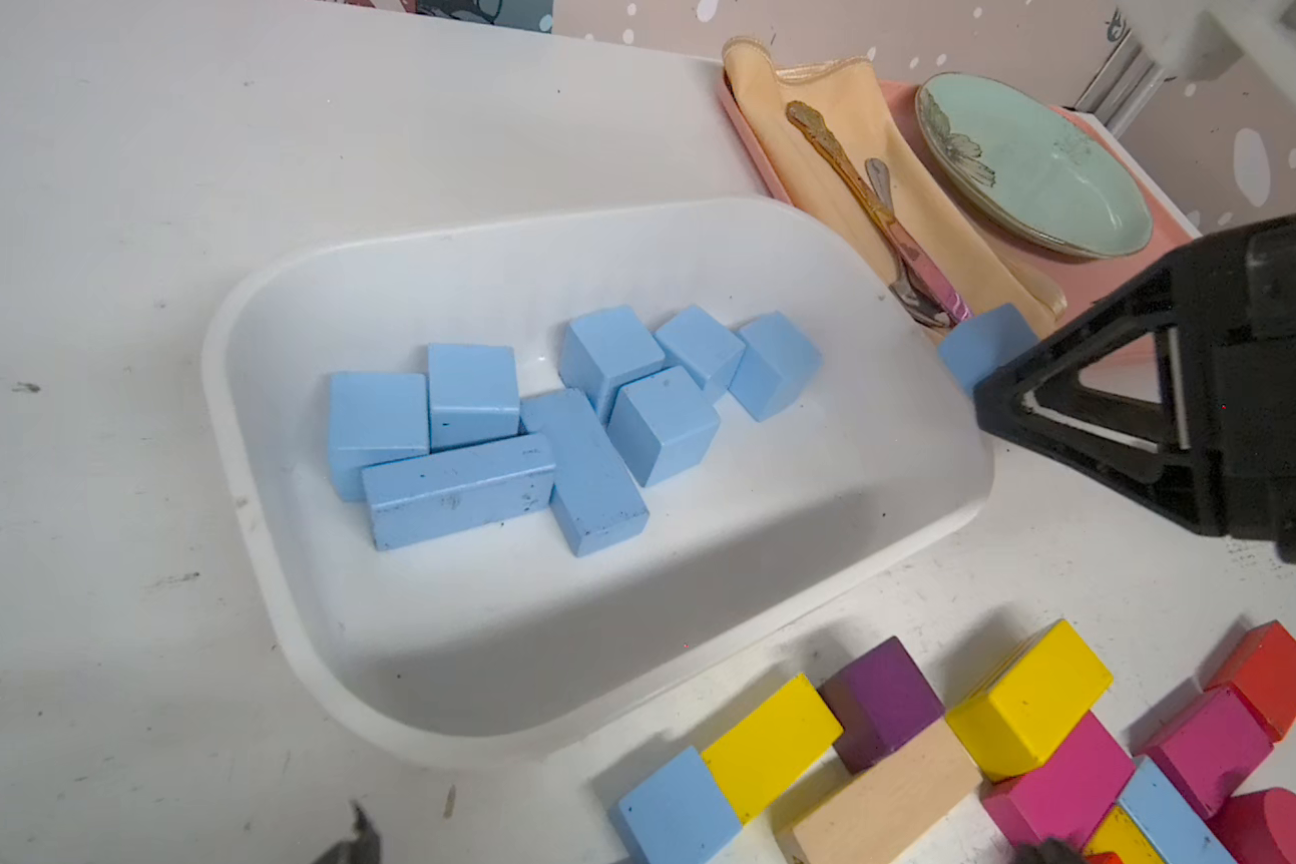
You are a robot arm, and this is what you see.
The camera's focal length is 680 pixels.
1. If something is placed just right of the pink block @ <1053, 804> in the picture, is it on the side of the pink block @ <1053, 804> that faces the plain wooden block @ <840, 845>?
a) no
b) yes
a
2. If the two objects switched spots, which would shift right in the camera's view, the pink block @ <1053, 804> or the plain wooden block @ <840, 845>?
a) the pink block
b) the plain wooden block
b
